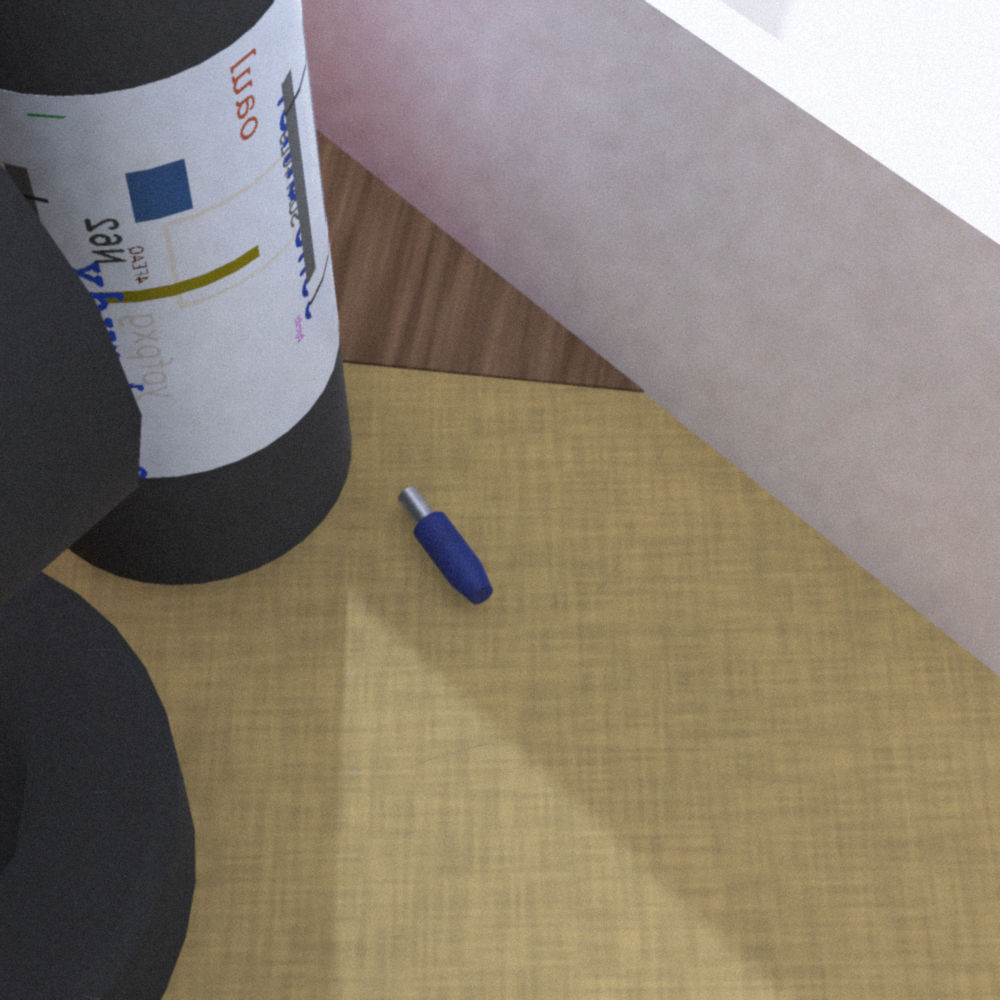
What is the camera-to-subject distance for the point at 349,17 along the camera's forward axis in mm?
577

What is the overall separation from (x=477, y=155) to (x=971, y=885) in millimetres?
207

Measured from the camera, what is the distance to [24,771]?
46.7cm

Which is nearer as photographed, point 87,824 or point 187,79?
point 187,79

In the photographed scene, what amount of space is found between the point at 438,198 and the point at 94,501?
0.22m

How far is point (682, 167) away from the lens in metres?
0.50

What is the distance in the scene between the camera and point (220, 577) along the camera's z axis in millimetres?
538

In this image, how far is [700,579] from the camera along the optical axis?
1.761 feet

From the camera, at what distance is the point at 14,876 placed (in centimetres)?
45.6

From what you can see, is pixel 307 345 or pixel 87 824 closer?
pixel 87 824

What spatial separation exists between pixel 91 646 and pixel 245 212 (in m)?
0.10

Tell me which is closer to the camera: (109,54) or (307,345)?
(109,54)

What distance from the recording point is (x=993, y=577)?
49.9 cm

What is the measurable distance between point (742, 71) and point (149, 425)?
0.464 ft

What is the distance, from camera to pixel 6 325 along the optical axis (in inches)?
14.08

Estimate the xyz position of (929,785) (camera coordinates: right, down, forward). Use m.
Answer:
(0.091, 0.061, 0.503)

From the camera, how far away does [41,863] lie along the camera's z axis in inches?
18.00

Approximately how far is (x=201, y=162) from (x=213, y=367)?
2.20 inches

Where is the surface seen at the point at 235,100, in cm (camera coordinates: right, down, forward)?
(-4.9, -7.3, 43.5)

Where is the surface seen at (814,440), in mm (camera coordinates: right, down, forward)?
(69, -13, 523)

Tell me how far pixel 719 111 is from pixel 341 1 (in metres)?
0.13

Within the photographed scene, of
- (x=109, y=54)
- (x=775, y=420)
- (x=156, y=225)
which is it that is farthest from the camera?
(x=775, y=420)

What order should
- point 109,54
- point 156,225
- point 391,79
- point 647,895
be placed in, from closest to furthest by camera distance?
point 109,54
point 156,225
point 647,895
point 391,79
